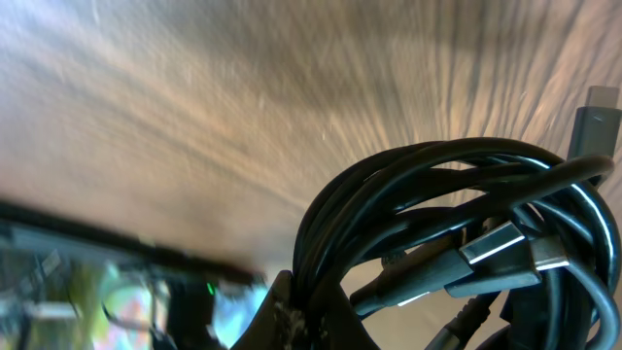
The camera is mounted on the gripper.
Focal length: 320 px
What's the distance from my viewpoint to the point at (55, 60)? Reply in plain English. The distance between the lens and the point at (55, 60) is 12 cm.
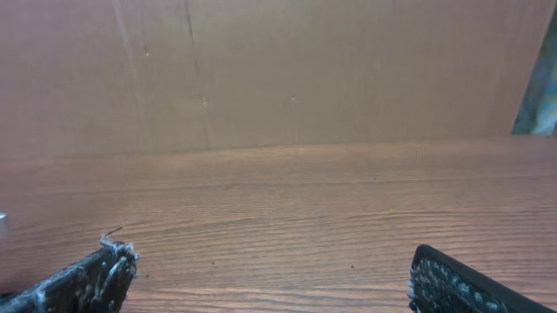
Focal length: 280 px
What's the distance from my viewpoint to the point at (44, 127)? Reply in plain English. The distance between the lens and the point at (44, 127) is 64 cm.
